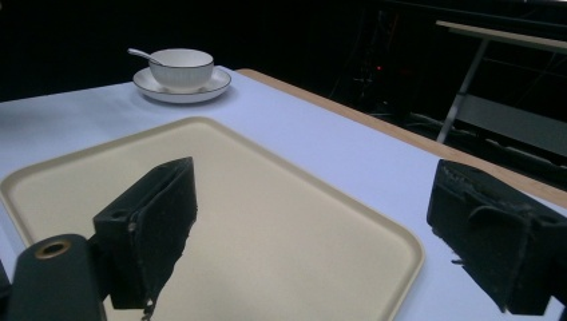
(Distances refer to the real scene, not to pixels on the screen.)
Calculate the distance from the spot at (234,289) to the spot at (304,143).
26.1 centimetres
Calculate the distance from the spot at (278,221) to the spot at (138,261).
24.5 centimetres
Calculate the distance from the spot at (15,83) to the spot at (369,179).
71.0 centimetres
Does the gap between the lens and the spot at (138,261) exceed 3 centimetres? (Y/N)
Y
